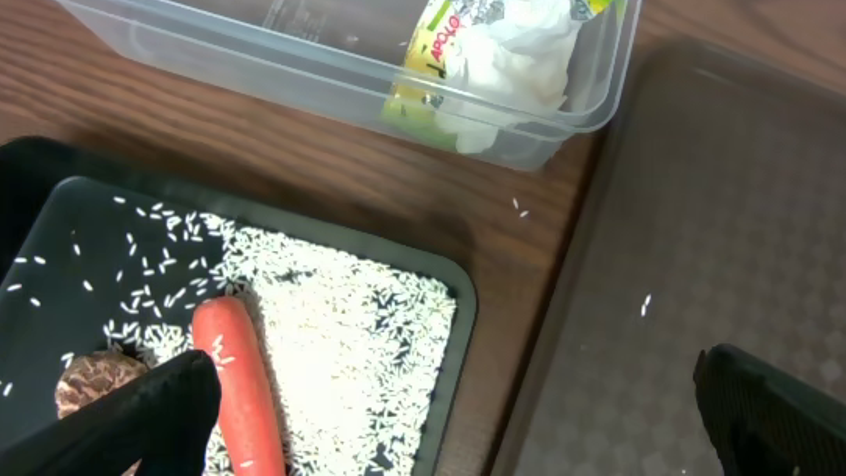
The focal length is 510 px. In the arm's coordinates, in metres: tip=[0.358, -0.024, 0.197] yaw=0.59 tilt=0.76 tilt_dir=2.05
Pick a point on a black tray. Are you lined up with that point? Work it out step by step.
Black tray: pixel (27, 211)
Spot straight below the gripper: (419, 360)
Offset right in the picture ~ -0.226 m
Offset up in the picture ~ 0.078 m
Picture right, in the arm's axes = (cos(yaw), sin(yaw)) = (cos(0.59), sin(0.59)) = (0.831, 0.556)
Picture up, in the arm's axes = (-sin(yaw), cos(yaw)) = (-0.556, 0.831)
Move = offset right * picture right + offset up * picture up = -0.226 * (0.831, 0.556) + 0.078 * (-0.556, 0.831) = (-0.231, -0.061) m
Target = tip + move = (0.358, -0.024) + (-0.231, -0.061) = (0.127, -0.085) m
Distance to move = sqrt((-0.231)**2 + (-0.061)**2) = 0.239 m
Lined up (within 0.02 m)? 0.239 >= 0.02, so no
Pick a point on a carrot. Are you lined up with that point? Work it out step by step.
Carrot: pixel (225, 337)
Spot straight below the gripper: (419, 360)
Offset right in the picture ~ -0.099 m
Offset up in the picture ~ 0.010 m
Picture right, in the arm's axes = (cos(yaw), sin(yaw)) = (cos(0.59), sin(0.59)) = (0.831, 0.556)
Picture up, in the arm's axes = (-sin(yaw), cos(yaw)) = (-0.556, 0.831)
Move = offset right * picture right + offset up * picture up = -0.099 * (0.831, 0.556) + 0.010 * (-0.556, 0.831) = (-0.088, -0.047) m
Target = tip + move = (0.358, -0.024) + (-0.088, -0.047) = (0.270, -0.071) m
Distance to move = sqrt((-0.088)**2 + (-0.047)**2) = 0.100 m
Lined up (within 0.02 m)? 0.100 >= 0.02, so no
